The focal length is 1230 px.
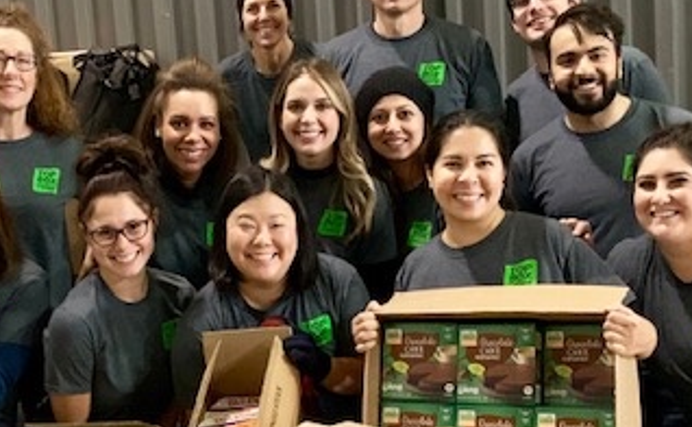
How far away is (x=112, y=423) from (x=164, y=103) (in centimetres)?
93

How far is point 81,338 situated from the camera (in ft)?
8.50

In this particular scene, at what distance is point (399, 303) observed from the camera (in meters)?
2.43

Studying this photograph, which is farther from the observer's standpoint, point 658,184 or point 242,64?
point 242,64

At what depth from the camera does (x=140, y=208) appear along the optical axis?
2662 millimetres

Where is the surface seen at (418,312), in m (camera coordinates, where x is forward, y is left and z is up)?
(2.36, -0.14, -0.19)

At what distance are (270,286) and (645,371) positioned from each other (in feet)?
2.67

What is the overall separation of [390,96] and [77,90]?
1.10 m

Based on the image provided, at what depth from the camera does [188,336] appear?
8.58 feet

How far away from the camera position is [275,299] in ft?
8.76

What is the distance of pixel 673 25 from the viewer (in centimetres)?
440

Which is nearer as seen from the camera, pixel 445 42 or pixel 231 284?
pixel 231 284

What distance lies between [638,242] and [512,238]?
259mm

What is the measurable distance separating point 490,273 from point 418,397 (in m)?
0.40

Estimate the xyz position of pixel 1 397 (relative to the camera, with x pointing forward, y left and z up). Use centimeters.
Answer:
(262, 75, -40)

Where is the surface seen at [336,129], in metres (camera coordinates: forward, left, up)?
(3.01, 0.03, 0.20)

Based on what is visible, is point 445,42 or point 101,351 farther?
point 445,42

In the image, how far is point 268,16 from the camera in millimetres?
3503

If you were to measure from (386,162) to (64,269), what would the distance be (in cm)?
86

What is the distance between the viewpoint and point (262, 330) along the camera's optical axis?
249 centimetres

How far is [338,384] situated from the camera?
2.62 metres
